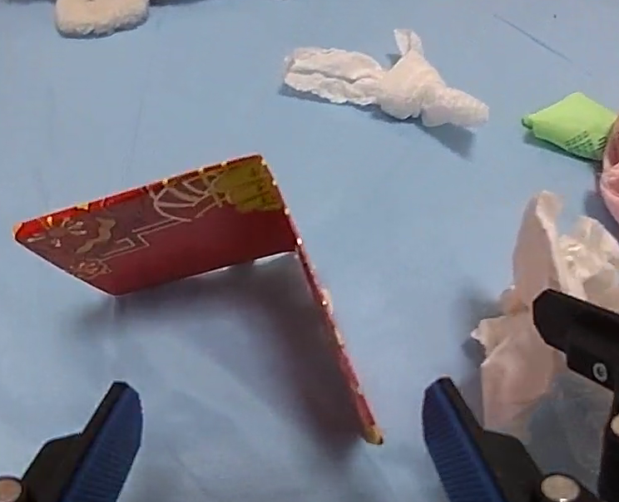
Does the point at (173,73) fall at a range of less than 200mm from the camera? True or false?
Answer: False
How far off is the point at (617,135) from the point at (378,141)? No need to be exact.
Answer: 146mm
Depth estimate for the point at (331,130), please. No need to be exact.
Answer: 285mm
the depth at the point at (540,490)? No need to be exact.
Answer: 73mm
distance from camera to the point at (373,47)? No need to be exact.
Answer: 336mm
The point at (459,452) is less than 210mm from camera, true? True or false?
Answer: True
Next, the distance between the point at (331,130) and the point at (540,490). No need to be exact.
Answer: 239mm
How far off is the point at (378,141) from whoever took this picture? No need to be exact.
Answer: 281mm
